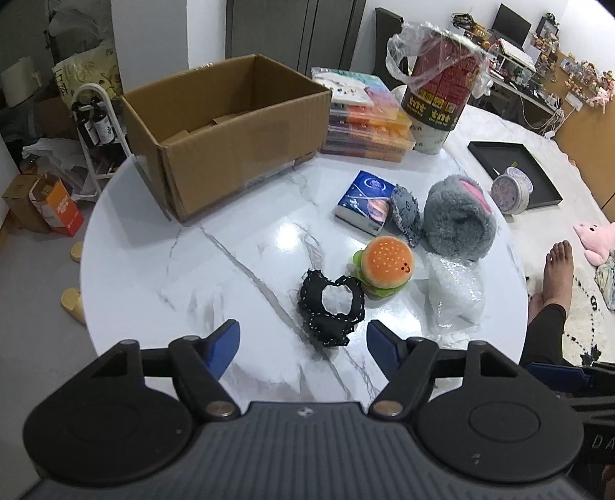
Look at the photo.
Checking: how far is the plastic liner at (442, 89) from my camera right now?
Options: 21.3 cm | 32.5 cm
32.5 cm
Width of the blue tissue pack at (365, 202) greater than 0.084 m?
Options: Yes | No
No
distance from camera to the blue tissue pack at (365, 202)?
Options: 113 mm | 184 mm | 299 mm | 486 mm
299 mm
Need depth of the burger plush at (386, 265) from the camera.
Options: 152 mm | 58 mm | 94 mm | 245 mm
245 mm
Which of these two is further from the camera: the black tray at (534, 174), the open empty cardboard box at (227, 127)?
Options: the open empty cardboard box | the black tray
the black tray
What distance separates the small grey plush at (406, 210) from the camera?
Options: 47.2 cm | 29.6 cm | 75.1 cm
29.6 cm
